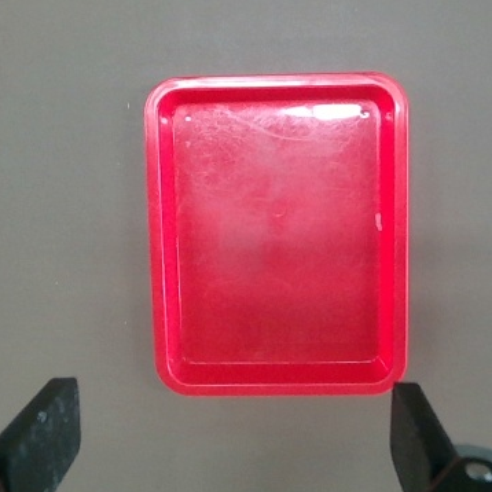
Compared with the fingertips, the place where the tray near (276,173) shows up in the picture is higher.
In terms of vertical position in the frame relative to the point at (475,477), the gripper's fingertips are further up.
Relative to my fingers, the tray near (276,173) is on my right.
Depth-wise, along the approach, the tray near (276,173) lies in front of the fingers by 414mm.
